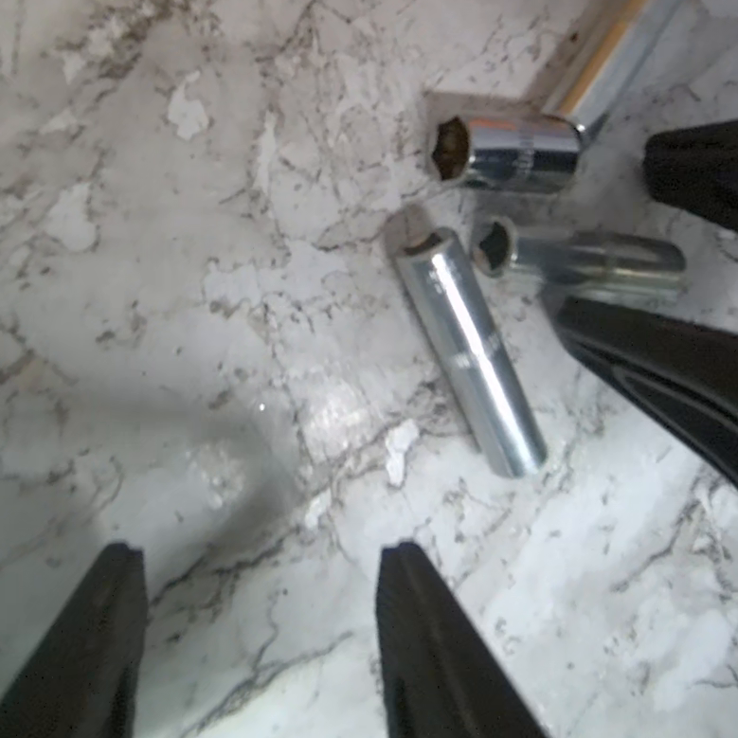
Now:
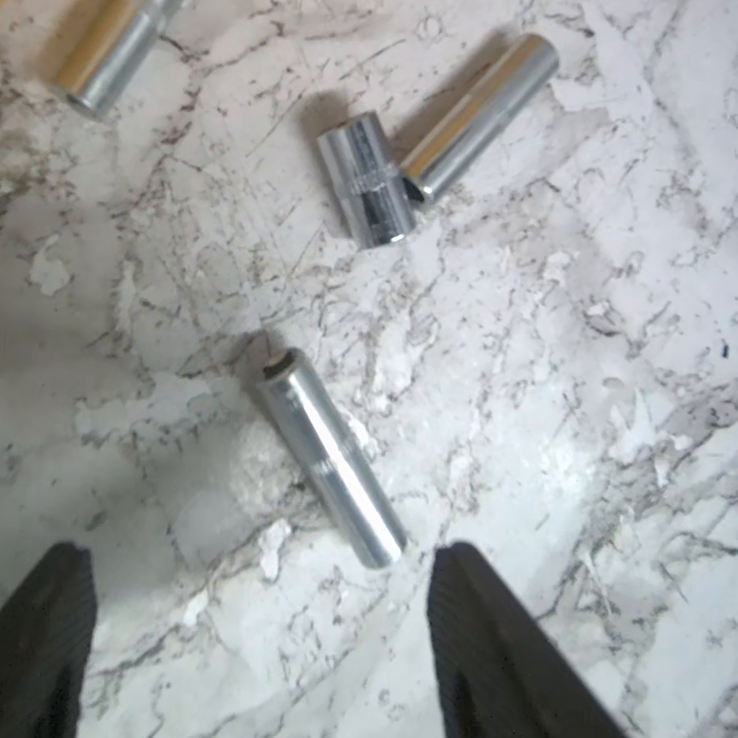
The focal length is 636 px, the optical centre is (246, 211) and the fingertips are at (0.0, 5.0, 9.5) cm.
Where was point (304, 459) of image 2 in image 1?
[442, 351]
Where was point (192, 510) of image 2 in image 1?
[320, 399]
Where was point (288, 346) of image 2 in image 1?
[434, 226]
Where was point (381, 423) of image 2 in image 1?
[514, 327]
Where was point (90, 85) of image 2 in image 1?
out of view
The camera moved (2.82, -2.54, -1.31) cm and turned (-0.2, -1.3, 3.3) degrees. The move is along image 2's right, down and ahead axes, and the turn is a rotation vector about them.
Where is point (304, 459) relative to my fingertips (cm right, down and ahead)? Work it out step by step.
In image 1: (442, 351)
Lens distortion: small
Without the rotation = (442, 351) rotated by (0.2, 1.3, -3.3) degrees = (466, 338)
Shift in x = 466 - 304 = 162 px
Pixels from centre = 466 - 246 = 220 px
Depth = (focal length * move right - pixels from centre * move ahead) / shift = (636 * 2.82 - 220 * (-1.31)) / 162 = (1793.52 - (-288.2)) / 162 = 2081.72 / 162 = 12.9 cm
Right of the camera: about 1.2 cm
Down from the camera: about 4.7 cm
From the fingertips = (right, down, depth) - fingertips = (1.2, 4.7, 12.9) - (0.0, 5.0, 9.5) = (1.2, -0.3, 3.4) cm
Would the fingertips close on that exact spot? no
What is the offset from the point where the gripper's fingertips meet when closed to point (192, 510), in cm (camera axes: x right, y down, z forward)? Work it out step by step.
In image 1: (320, 399)
Lens distortion: small
Without the rotation = (320, 399) rotated by (0.2, 1.3, -3.3) degrees = (345, 392)
Shift in x = 345 - 192 = 153 px
Pixels from centre = 345 - 246 = 99 px
Depth = (focal length * move right - pixels from centre * move ahead) / shift = (636 * 2.82 - 99 * (-1.31)) / 153 = (1793.52 - (-129.69)) / 153 = 1923.21 / 153 = 12.6 cm
Right of the camera: about -1.1 cm
Down from the camera: about 5.5 cm
From the fingertips = (right, down, depth) - fingertips = (-1.1, 5.5, 12.6) - (0.0, 5.0, 9.5) = (-1.1, 0.5, 3.1) cm
Would the fingertips close on that exact spot? no
